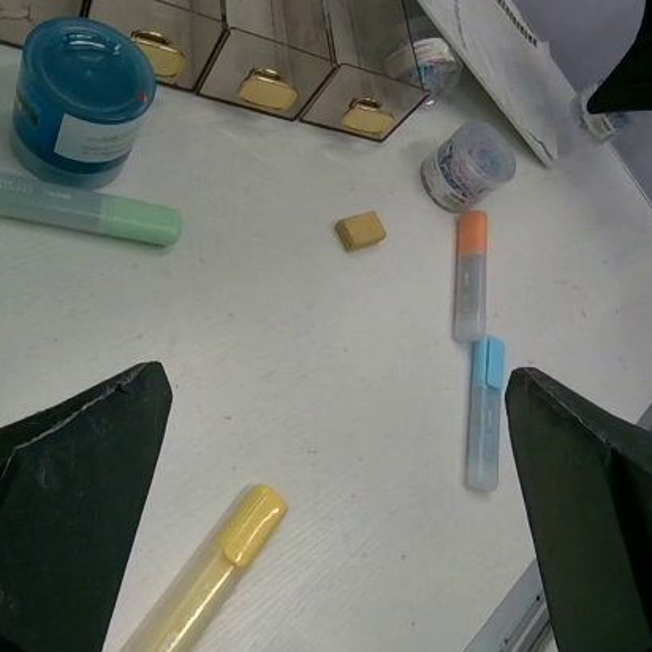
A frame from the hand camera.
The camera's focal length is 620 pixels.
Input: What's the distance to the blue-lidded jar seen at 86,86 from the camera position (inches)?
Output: About 12.1 inches
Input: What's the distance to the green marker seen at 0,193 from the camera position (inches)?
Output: About 12.8 inches
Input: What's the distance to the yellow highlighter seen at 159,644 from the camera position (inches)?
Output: About 11.2 inches
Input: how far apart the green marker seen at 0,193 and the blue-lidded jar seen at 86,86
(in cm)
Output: About 7.5 centimeters
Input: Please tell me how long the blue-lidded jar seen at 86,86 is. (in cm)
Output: About 8.9 centimeters
